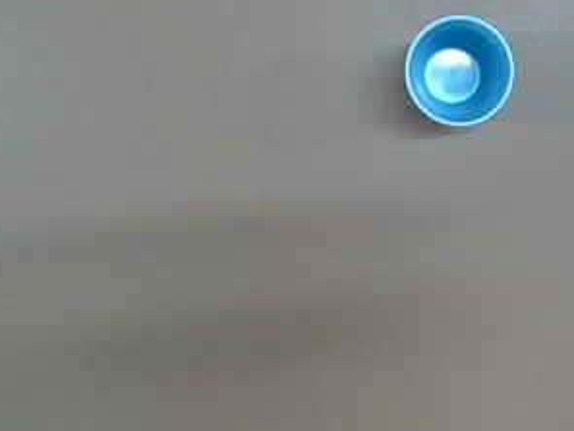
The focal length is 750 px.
Question: Can you tell how far point (24, 95) is from the camera?
Answer: 70 cm

Question: Measure the straight-line distance from the cup at pixel (459, 70) to point (451, 389).
Answer: 29 cm

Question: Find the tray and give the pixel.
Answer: No tray in this image

Question: What's the distance from my viewpoint to point (190, 317)?
Answer: 71 cm

